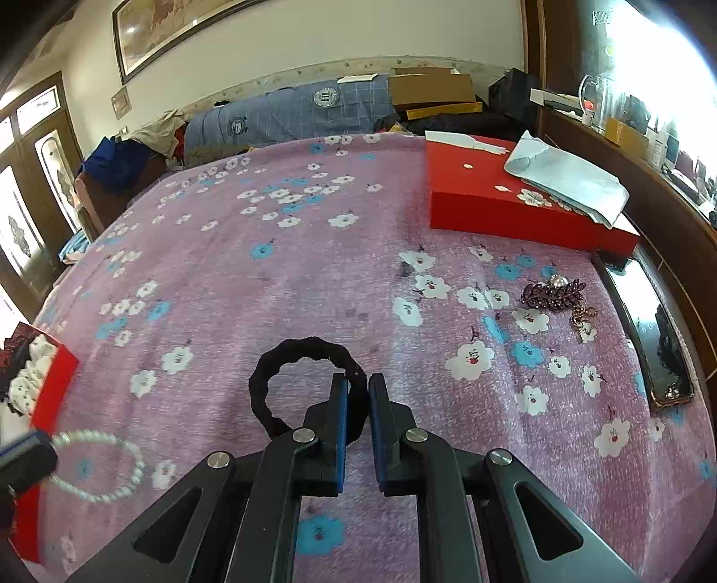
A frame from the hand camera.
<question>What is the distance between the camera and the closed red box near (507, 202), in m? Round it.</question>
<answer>Approx. 0.19 m.</answer>
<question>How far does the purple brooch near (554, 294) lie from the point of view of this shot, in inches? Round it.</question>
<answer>Approx. 6 in.</answer>
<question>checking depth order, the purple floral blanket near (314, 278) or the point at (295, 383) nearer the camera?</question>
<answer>The point at (295, 383).</answer>
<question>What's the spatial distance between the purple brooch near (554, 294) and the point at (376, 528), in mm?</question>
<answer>Approx. 177 mm.</answer>
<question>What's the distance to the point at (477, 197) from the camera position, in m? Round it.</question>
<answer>Approx. 0.19 m.</answer>
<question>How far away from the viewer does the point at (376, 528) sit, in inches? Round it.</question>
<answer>Approx. 4 in.</answer>
